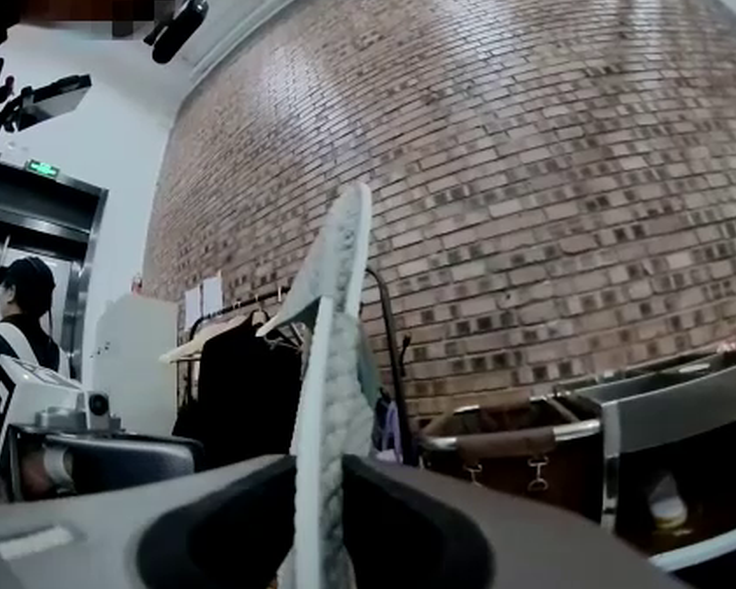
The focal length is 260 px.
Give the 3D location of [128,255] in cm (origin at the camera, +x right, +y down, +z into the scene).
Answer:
(-238.6, -47.9, 205.2)

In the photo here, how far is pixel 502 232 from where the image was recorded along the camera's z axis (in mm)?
888

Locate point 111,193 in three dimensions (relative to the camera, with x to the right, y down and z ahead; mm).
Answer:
(-2617, -1172, 1965)

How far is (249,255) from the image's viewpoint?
1401mm

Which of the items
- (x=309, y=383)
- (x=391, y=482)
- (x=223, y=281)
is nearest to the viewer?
(x=391, y=482)

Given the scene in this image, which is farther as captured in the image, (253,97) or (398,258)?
(253,97)

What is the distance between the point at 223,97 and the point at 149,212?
4.941 feet

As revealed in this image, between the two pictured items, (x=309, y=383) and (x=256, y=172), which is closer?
(x=309, y=383)

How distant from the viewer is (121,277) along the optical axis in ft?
6.369

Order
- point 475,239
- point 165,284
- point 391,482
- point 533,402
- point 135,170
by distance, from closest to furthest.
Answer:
point 391,482
point 533,402
point 475,239
point 165,284
point 135,170

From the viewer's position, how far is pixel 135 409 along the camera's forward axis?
3.804ft

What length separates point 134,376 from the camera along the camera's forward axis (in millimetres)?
1220

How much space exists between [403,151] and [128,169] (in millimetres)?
3120

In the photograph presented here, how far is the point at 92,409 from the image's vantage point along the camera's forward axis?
5.00 inches

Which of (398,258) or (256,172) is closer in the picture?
(398,258)

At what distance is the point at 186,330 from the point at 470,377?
1.729m

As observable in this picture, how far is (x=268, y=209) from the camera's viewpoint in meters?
1.421

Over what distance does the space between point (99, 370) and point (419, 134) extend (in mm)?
2502

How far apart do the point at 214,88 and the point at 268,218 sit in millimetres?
2606

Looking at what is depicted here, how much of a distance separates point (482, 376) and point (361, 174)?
0.971 metres

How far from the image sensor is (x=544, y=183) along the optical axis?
863 mm

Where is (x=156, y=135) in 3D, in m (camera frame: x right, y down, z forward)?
(-2.634, -2.196, 2.592)

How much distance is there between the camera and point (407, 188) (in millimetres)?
1078
